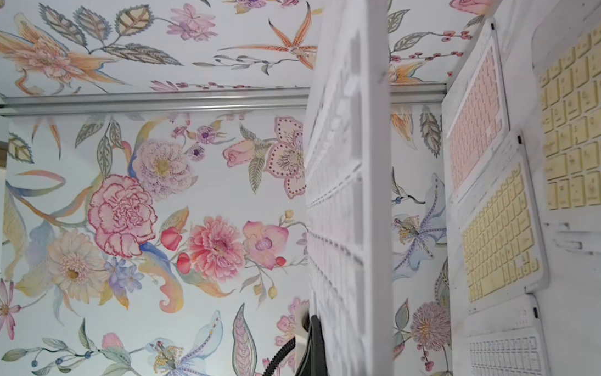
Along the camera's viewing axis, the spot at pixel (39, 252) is 87.6 cm out.
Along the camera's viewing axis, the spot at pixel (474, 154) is 47.4 cm out.
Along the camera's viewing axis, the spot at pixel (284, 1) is 51.7 cm out.
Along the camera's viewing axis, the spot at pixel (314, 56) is 65.1 cm out.
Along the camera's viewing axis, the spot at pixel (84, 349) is 83.9 cm out.
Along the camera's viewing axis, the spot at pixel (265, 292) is 78.8 cm out.
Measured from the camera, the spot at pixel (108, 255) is 84.9 cm away.
